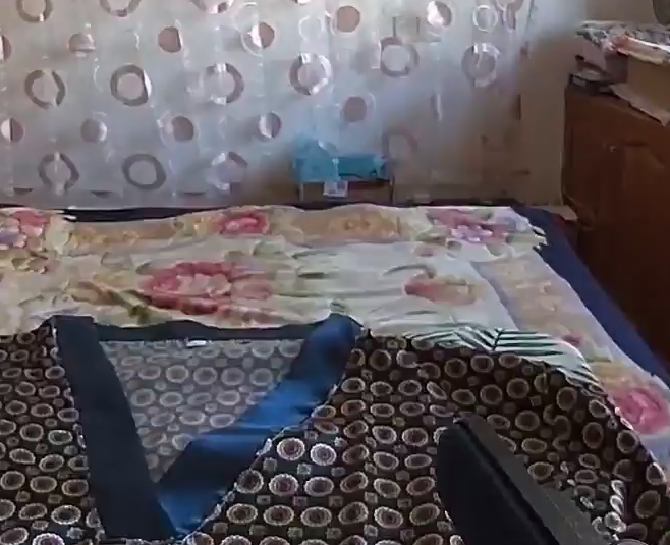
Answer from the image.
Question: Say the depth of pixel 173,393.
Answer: roughly 41.7 cm

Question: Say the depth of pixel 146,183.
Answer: roughly 217.0 cm

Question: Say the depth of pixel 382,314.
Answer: roughly 113.2 cm

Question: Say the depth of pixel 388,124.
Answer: roughly 217.0 cm

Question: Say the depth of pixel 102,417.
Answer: roughly 38.4 cm

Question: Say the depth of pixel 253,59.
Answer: roughly 205.3 cm

